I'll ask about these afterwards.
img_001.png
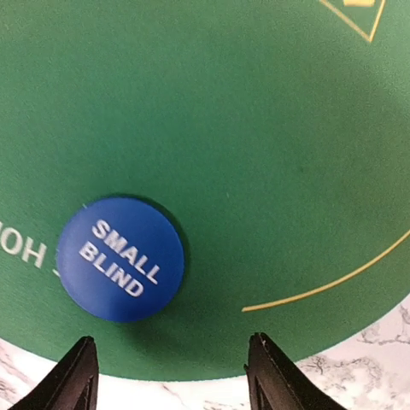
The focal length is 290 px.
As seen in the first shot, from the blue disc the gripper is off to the right.
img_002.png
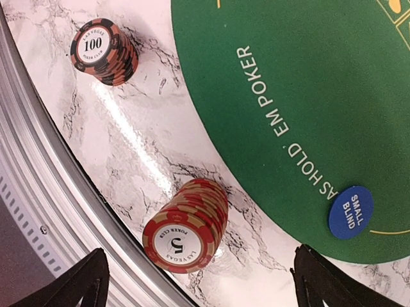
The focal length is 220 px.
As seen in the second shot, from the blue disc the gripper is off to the left.
